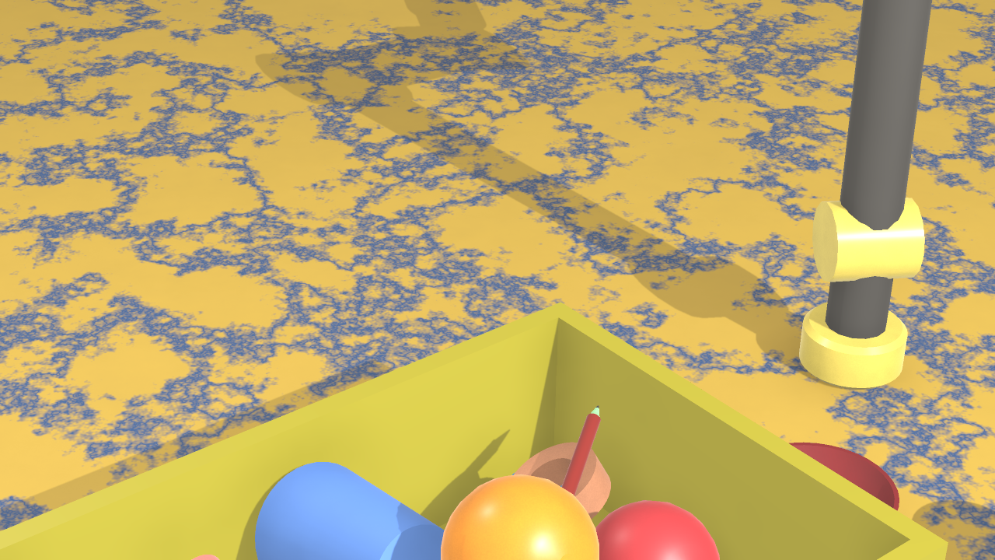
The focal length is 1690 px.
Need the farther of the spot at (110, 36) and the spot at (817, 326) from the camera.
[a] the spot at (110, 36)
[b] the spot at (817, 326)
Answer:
a
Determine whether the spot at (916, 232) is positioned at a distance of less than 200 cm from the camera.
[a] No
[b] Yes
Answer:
b
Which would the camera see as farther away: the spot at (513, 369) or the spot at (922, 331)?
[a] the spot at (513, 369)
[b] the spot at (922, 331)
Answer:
b
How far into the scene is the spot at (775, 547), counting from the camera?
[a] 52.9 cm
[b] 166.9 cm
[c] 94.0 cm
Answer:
c
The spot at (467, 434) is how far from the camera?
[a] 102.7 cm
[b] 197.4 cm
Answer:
a
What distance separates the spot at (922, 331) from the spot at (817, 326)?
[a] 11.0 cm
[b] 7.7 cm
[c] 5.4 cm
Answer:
a
